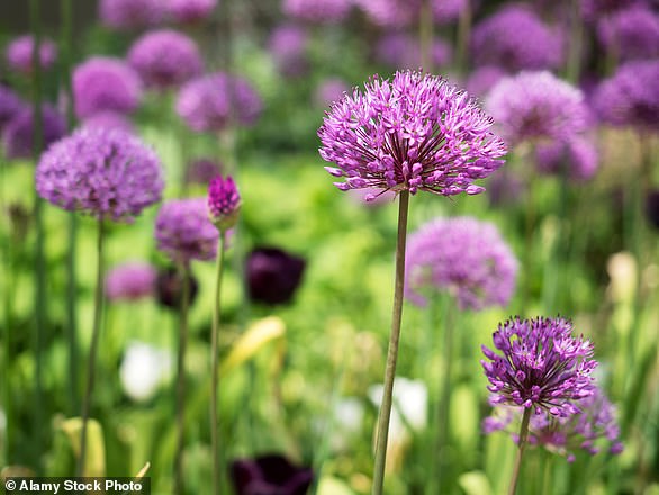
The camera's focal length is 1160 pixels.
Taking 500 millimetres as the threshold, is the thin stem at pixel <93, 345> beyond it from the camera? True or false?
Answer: True
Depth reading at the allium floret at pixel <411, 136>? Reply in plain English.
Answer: Its depth is about 604 millimetres.
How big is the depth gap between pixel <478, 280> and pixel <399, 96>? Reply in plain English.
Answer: I'd say 369 millimetres.
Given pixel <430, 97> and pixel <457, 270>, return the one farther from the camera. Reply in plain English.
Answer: It would be pixel <457, 270>.
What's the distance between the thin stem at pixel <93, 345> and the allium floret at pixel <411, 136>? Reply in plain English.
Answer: It's about 286 millimetres.
